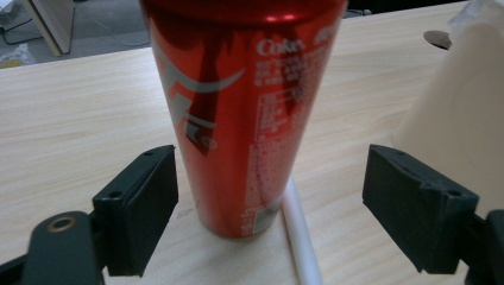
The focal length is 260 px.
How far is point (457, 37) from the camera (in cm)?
15.2
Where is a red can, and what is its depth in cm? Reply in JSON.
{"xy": [241, 50], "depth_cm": 6.6}
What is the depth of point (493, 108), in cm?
13.5
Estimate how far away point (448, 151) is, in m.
0.167
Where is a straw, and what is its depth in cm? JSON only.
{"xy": [304, 258], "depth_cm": 15.4}
